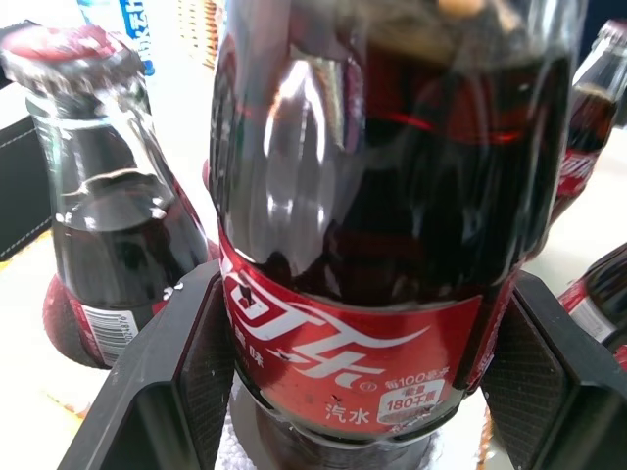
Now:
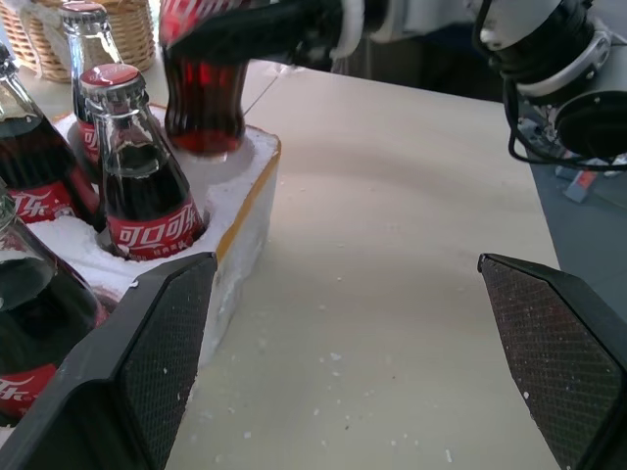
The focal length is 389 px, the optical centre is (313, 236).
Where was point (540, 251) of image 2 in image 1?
out of view
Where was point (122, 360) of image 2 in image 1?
on the gripper
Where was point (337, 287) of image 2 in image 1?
hidden
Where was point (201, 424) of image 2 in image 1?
out of view
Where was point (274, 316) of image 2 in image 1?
hidden
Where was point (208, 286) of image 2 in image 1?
on the gripper
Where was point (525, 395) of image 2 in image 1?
on the gripper
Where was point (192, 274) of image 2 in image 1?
on the gripper
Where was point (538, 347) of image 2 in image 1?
on the gripper
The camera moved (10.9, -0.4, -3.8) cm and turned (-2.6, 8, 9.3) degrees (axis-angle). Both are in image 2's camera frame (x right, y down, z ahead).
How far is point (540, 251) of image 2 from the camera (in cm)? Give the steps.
Match in image 1: out of view, so can't triangulate
Estimated depth ≈ 38.0 cm
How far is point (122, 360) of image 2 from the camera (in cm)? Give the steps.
Match in image 1: it moves with the camera, so can't triangulate
Estimated depth ≈ 5.7 cm
